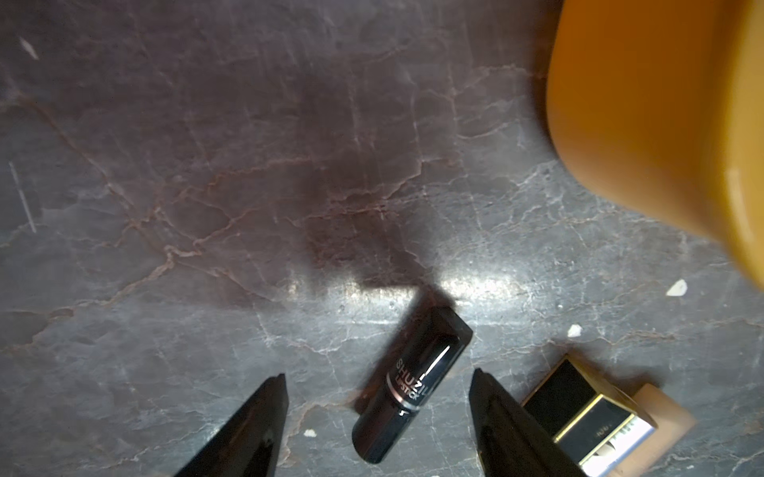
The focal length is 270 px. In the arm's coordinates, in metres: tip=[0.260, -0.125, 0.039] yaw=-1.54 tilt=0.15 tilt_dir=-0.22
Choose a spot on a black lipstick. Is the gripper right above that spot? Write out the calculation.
Black lipstick: at (441, 338)
Going straight down, the gripper lands at: (376, 329)
Gap right in the image ~ 0.025 m
Gap up in the image ~ 0.008 m (measured parallel to the ground, though from here the point appears below the landing spot)
Image right, in the arm's axes = (cos(yaw), sin(yaw)) = (cos(-1.54), sin(-1.54)) = (0.031, -1.000)
Image up, in the arm's axes = (-sin(yaw), cos(yaw)) = (1.000, 0.031)
Move = gap right * image right + gap up * image up = 0.025 * (0.031, -1.000) + 0.008 * (1.000, 0.031) = (0.009, -0.025) m
Target = tip + move = (0.260, -0.125) + (0.009, -0.025) = (0.269, -0.150) m
Length of the move = sqrt(0.009**2 + (-0.025)**2) = 0.027 m
Lined up (within 0.02 m)? 0.027 >= 0.02, so no
